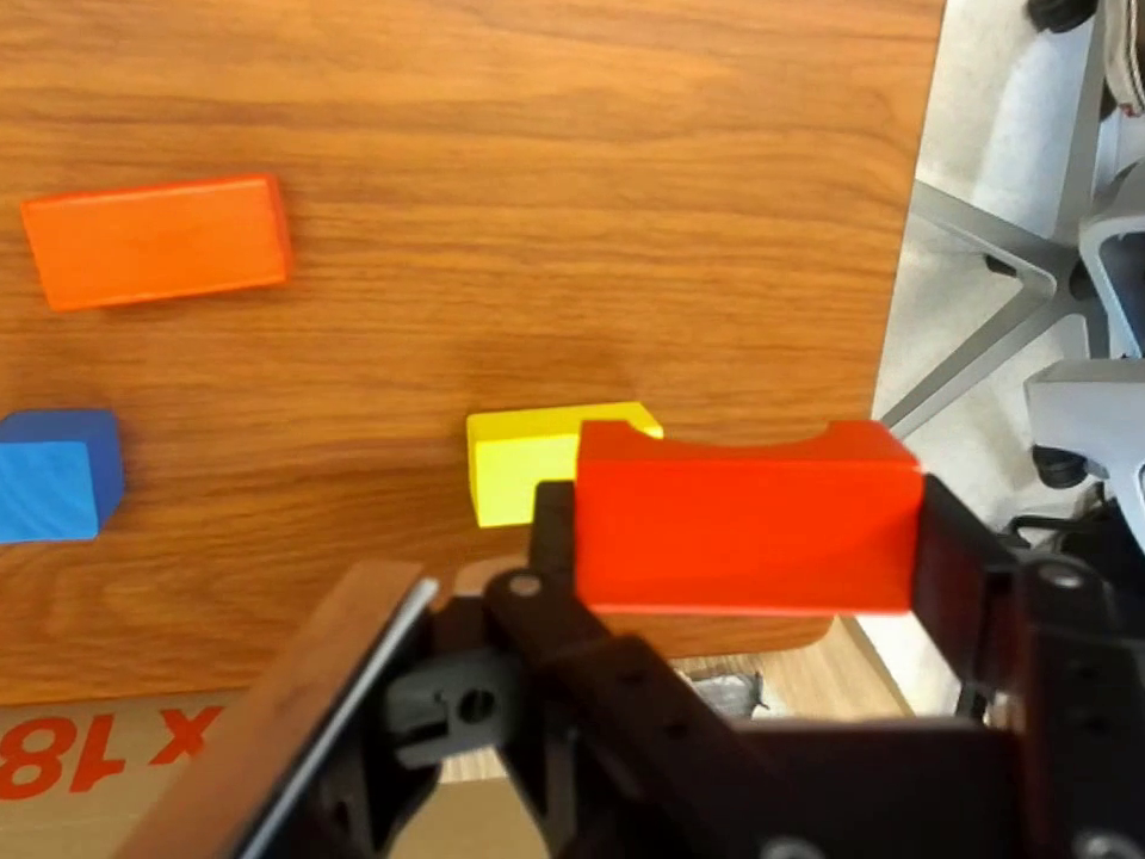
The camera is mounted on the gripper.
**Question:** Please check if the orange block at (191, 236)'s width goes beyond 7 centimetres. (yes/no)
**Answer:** No.

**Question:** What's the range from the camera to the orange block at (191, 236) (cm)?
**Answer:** 22.8 centimetres.

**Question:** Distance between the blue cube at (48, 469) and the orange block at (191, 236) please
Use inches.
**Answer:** 3.0 inches.

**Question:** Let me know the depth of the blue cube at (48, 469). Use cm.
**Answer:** 24.0 centimetres.

